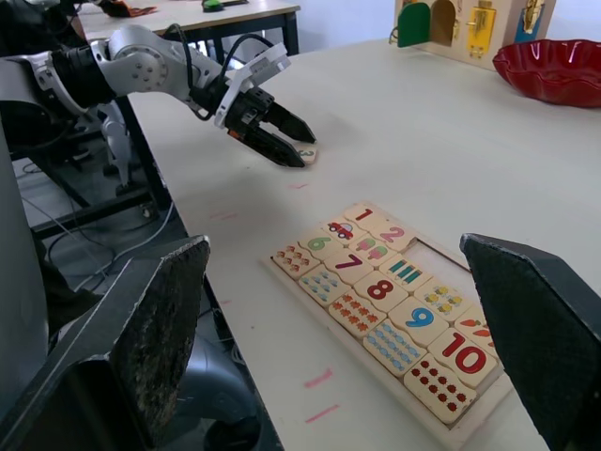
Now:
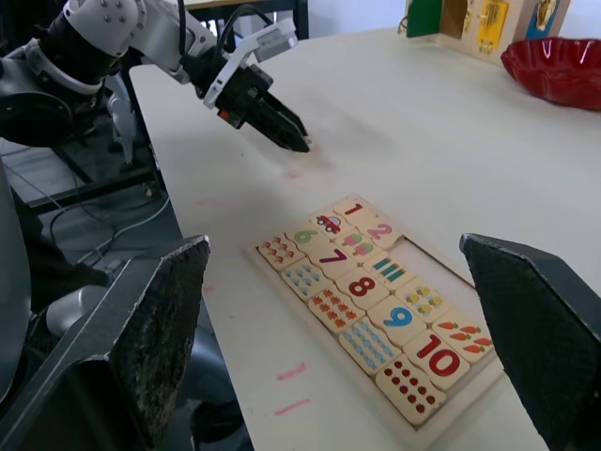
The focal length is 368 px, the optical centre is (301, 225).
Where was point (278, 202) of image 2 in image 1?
[288, 212]
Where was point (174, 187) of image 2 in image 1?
[182, 203]
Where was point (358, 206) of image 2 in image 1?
[368, 211]
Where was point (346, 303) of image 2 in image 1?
[366, 306]
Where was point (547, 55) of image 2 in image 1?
[536, 57]
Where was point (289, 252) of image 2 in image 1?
[304, 260]
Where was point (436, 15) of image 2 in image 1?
[425, 24]
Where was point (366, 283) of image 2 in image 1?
[384, 286]
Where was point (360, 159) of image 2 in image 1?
[364, 166]
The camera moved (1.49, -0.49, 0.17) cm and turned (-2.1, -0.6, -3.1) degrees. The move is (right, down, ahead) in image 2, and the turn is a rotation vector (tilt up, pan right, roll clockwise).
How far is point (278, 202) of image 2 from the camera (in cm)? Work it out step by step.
Match in image 1: (288, 212)
Lens distortion: small
Corrected for the turn = (288, 212) rotated by (2.1, 0.6, 3.1) degrees = (293, 198)
Parallax in x = 293 - 278 = 15 px
Pixels from centre = 293 - 301 = -8 px
Depth = (focal length · move right - pixels from centre · move ahead) / parallax = (368 · 1.49 - (-8) · 0.17) / 15 = (548.32 - (-1.36)) / 15 = 549.68 / 15 = 36.6 cm
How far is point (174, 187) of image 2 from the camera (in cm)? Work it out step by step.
Match in image 1: (182, 203)
Lens distortion: small
Corrected for the turn = (182, 203) rotated by (2.1, 0.6, 3.1) degrees = (188, 183)
Parallax in x = 188 - 174 = 14 px
Pixels from centre = 188 - 301 = -113 px
Depth = (focal length · move right - pixels from centre · move ahead) / parallax = (368 · 1.49 - (-113) · 0.17) / 14 = (548.32 - (-19.21)) / 14 = 567.53 / 14 = 40.5 cm
